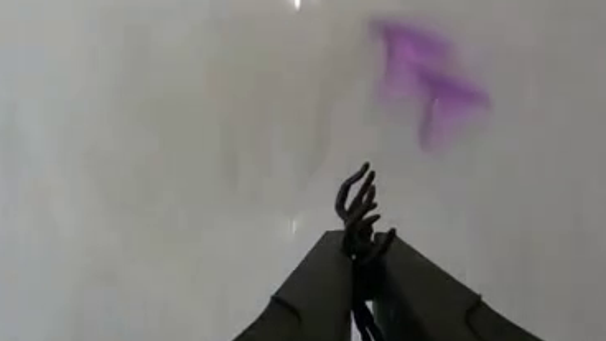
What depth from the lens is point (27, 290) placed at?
0.511ft

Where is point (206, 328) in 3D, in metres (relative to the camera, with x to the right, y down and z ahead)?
(-0.030, 0.048, 0.165)

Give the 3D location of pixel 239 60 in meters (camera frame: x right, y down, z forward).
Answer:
(-0.018, -0.031, 0.148)

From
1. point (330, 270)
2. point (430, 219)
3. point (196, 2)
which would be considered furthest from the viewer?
point (430, 219)

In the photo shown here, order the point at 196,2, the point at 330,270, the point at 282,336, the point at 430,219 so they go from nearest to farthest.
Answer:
the point at 282,336, the point at 330,270, the point at 196,2, the point at 430,219

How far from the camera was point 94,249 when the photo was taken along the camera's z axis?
155 millimetres

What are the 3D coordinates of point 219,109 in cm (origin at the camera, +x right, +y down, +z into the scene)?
(-2.3, -1.7, 15.1)

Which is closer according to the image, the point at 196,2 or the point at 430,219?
the point at 196,2

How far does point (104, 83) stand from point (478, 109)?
0.108 meters

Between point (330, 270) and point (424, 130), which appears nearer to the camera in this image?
point (330, 270)

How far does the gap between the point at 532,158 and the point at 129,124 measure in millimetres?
121

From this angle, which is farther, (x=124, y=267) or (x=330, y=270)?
(x=124, y=267)

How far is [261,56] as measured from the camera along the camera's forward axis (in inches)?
5.86

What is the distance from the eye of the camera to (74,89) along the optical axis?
0.145 meters

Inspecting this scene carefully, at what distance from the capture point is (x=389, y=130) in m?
0.157

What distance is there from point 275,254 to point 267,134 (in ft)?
0.121

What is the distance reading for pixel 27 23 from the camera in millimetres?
140

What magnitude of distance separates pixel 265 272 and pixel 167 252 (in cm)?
3.0

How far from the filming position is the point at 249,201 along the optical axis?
15.8 cm

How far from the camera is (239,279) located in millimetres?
162

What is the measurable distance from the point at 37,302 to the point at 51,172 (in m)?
0.040

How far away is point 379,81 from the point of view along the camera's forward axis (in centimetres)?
15.4

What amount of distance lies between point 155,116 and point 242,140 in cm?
2.5
